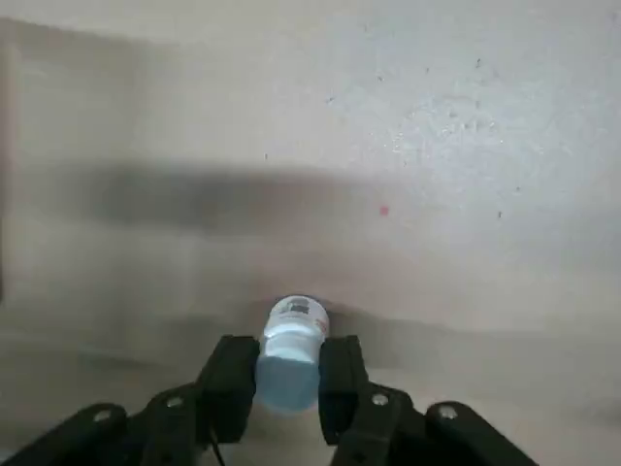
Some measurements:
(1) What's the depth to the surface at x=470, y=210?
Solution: 18.8 cm
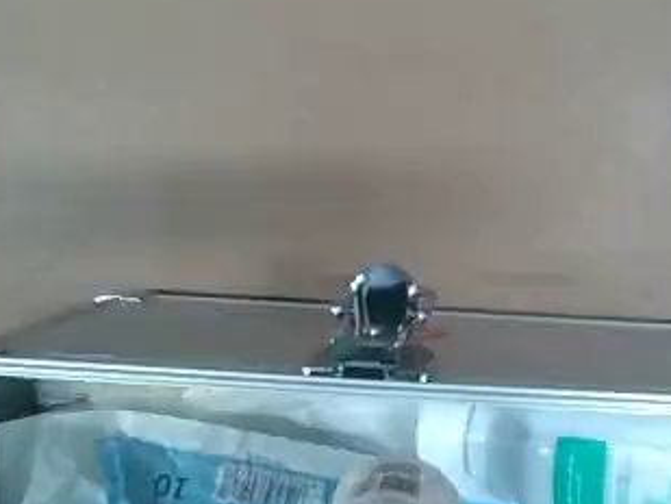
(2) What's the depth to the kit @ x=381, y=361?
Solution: 22.3 cm
